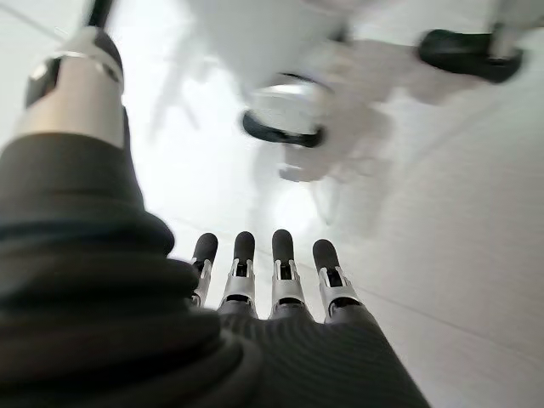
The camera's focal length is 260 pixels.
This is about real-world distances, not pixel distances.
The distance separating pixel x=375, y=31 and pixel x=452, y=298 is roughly 58.5 cm.
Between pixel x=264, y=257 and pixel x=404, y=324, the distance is 32.2 cm.
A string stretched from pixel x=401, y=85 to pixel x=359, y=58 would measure 10.7 cm.
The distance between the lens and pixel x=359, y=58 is 58.6 cm.
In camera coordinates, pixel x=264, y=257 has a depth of 61.1 cm.
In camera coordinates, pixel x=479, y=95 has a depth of 55.6 cm.
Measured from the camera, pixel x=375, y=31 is 58.5 cm away.
